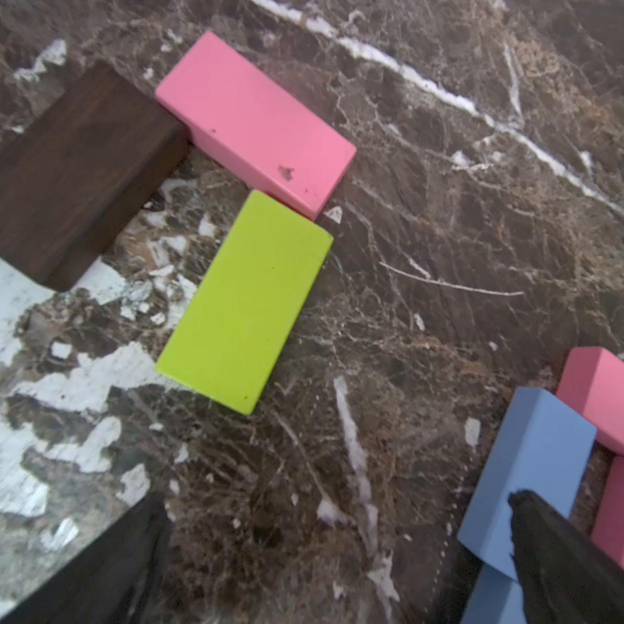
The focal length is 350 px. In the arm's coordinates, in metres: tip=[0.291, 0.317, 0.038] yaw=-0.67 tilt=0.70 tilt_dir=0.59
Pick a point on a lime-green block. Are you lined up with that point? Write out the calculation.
Lime-green block: pixel (232, 330)
Going straight down, the gripper lands at: (320, 486)
Gap right in the picture ~ -0.032 m
Gap up in the picture ~ 0.046 m
Picture right, in the arm's axes = (cos(yaw), sin(yaw)) = (cos(-0.67), sin(-0.67)) = (0.784, -0.621)
Picture up, in the arm's axes = (-sin(yaw), cos(yaw)) = (0.621, 0.784)
Move = gap right * picture right + gap up * picture up = -0.032 * (0.784, -0.621) + 0.046 * (0.621, 0.784) = (0.003, 0.056) m
Target = tip + move = (0.291, 0.317) + (0.003, 0.056) = (0.294, 0.373) m
Length of the move = sqrt(0.003**2 + 0.056**2) = 0.056 m
Lined up (within 0.02 m)? 0.056 >= 0.02, so no
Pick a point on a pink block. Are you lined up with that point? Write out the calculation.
Pink block: pixel (256, 131)
Going straight down, the gripper lands at: (320, 486)
Gap right in the picture ~ -0.028 m
Gap up in the picture ~ 0.108 m
Picture right, in the arm's axes = (cos(yaw), sin(yaw)) = (cos(-0.67), sin(-0.67)) = (0.784, -0.621)
Picture up, in the arm's axes = (-sin(yaw), cos(yaw)) = (0.621, 0.784)
Move = gap right * picture right + gap up * picture up = -0.028 * (0.784, -0.621) + 0.108 * (0.621, 0.784) = (0.045, 0.102) m
Target = tip + move = (0.291, 0.317) + (0.045, 0.102) = (0.336, 0.419) m
Length of the move = sqrt(0.045**2 + 0.102**2) = 0.111 m
Lined up (within 0.02 m)? 0.111 >= 0.02, so no
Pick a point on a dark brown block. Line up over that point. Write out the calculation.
Dark brown block: pixel (73, 178)
Going straight down, the gripper lands at: (320, 486)
Gap right in the picture ~ -0.077 m
Gap up in the picture ~ 0.084 m
Picture right, in the arm's axes = (cos(yaw), sin(yaw)) = (cos(-0.67), sin(-0.67)) = (0.784, -0.621)
Picture up, in the arm's axes = (-sin(yaw), cos(yaw)) = (0.621, 0.784)
Move = gap right * picture right + gap up * picture up = -0.077 * (0.784, -0.621) + 0.084 * (0.621, 0.784) = (-0.008, 0.114) m
Target = tip + move = (0.291, 0.317) + (-0.008, 0.114) = (0.283, 0.431) m
Length of the move = sqrt((-0.008)**2 + 0.114**2) = 0.114 m
Already lined up (within 0.02 m)? 0.114 >= 0.02, so no
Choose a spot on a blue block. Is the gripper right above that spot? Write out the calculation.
Blue block: pixel (541, 451)
Going straight down, the gripper lands at: (320, 486)
Gap right in the picture ~ 0.078 m
Gap up in the picture ~ 0.011 m
Picture right, in the arm's axes = (cos(yaw), sin(yaw)) = (cos(-0.67), sin(-0.67)) = (0.784, -0.621)
Picture up, in the arm's axes = (-sin(yaw), cos(yaw)) = (0.621, 0.784)
Move = gap right * picture right + gap up * picture up = 0.078 * (0.784, -0.621) + 0.011 * (0.621, 0.784) = (0.068, -0.040) m
Target = tip + move = (0.291, 0.317) + (0.068, -0.040) = (0.359, 0.277) m
Length of the move = sqrt(0.068**2 + (-0.040)**2) = 0.079 m
Lined up (within 0.02 m)? 0.079 >= 0.02, so no
